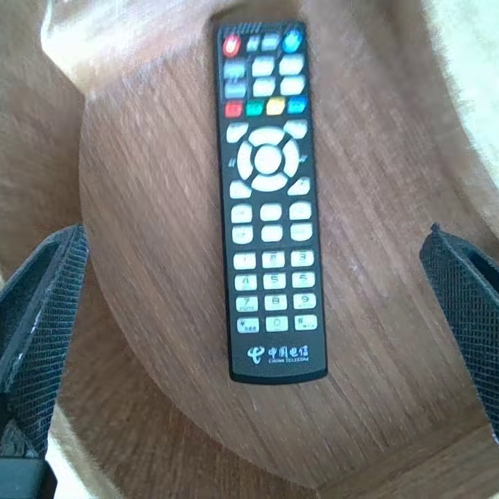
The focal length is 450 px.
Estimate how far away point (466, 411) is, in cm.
23.5
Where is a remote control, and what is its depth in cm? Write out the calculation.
Pixel: (267, 151)
Endpoints: (221, 205), (316, 200)
Apparent size = √((316 - 221)² + (205 - 200)²) = 95 px
True size ≈ 4.9 cm
Depth = focal length × true size / apparent size = 450 × 4.9 / 95 = 23.2 cm
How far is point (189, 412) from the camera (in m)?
0.247
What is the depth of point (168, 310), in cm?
24.9
